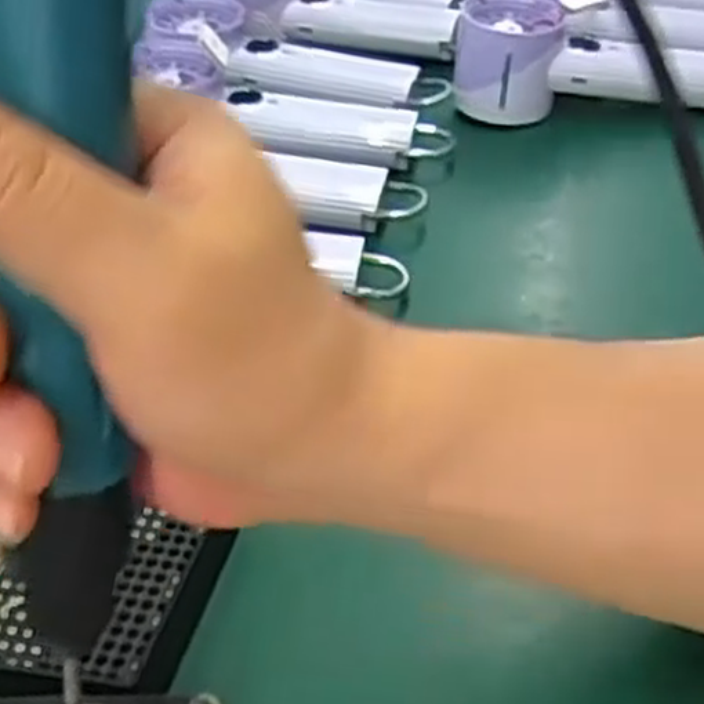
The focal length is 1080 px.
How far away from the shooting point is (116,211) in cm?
20.2

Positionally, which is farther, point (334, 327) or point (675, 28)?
point (675, 28)

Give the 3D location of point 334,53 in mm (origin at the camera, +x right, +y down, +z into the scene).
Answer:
(-10, -194, 704)

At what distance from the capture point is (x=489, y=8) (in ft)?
2.189

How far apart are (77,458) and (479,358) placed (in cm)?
9.6

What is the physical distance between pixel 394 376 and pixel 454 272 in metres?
0.312

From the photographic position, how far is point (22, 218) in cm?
19.4

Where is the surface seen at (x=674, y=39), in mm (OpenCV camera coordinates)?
(204, -198, 671)

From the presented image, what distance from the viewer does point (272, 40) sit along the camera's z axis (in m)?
0.707

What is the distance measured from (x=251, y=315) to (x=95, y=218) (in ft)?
0.119

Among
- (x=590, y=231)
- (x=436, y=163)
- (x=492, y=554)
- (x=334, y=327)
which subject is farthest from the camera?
(x=436, y=163)

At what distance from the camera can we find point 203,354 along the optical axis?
8.46 inches

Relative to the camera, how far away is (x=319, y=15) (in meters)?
0.748

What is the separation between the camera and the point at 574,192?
587 millimetres

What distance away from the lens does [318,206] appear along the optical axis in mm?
572

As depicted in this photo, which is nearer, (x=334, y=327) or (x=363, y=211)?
(x=334, y=327)

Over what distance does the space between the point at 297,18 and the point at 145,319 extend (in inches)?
22.67

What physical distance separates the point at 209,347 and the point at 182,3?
553 mm

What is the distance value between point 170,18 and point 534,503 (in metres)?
0.528

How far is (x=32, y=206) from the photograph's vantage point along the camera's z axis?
0.634 ft

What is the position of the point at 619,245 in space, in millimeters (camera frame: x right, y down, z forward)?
(137, -55, 546)

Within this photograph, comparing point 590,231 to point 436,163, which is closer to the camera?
point 590,231

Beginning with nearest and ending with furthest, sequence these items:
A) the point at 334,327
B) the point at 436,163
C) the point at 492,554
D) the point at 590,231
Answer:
the point at 334,327 < the point at 492,554 < the point at 590,231 < the point at 436,163
